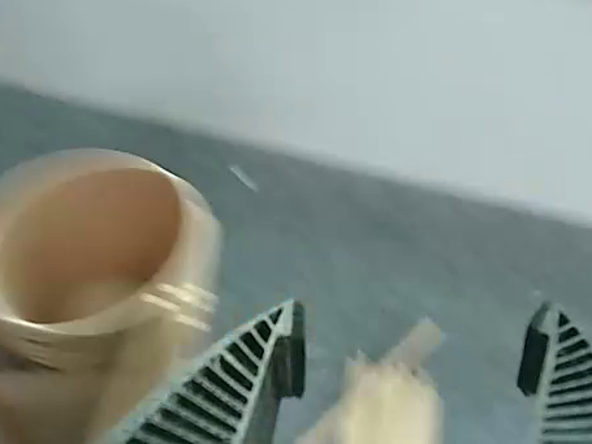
Would point (353, 307) be more than 20 cm from the camera in this shot? Answer in JSON. Answer: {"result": true}
Say the depth of point (530, 214). Give it in centimeters. Answer in JSON. Answer: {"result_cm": 47.1}
Guess how far point (147, 80) is from the lens. Give it in centimeters. Answer in JSON. Answer: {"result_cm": 51.4}
Please verify whether the lens is less than 86 cm from point (314, 362). Answer in JSON. Answer: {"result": true}
Which is closer to where the photo was taken from, point (393, 233) or point (511, 48)? Answer in JSON. Answer: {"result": "point (511, 48)"}
